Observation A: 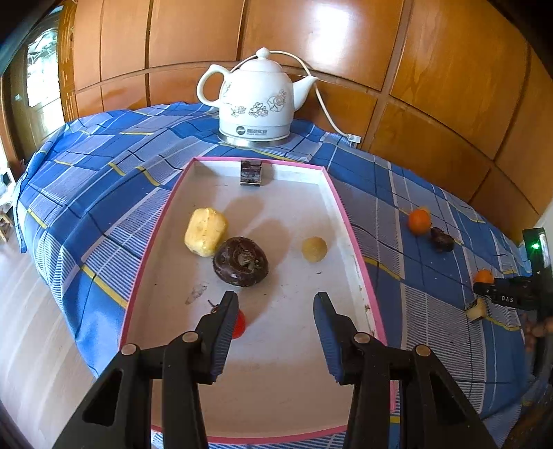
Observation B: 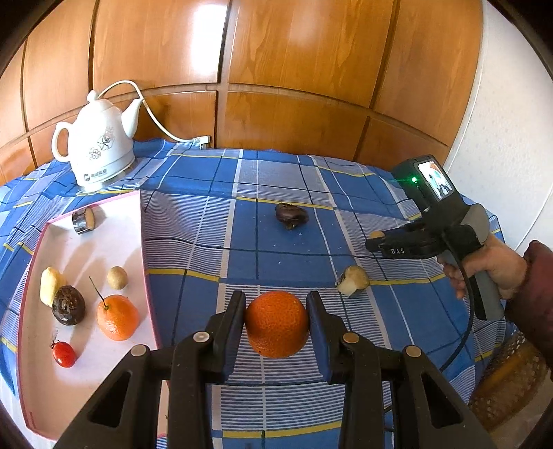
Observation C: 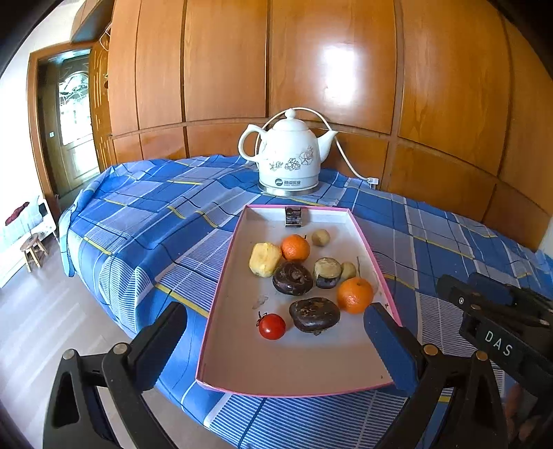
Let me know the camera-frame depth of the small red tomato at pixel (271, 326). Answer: 187 mm.
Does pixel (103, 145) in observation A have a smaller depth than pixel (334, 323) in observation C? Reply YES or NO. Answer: NO.
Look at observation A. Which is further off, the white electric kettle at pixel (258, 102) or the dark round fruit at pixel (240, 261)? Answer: The white electric kettle.
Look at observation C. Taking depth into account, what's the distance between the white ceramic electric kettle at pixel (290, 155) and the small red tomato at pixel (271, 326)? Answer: 357 mm.
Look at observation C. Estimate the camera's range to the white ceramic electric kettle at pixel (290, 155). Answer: 427 mm.
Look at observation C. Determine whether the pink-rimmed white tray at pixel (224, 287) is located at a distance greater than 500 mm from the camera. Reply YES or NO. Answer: NO.
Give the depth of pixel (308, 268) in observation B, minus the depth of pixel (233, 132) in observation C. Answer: -421 mm.
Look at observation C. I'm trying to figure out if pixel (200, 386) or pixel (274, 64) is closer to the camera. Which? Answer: Pixel (200, 386).
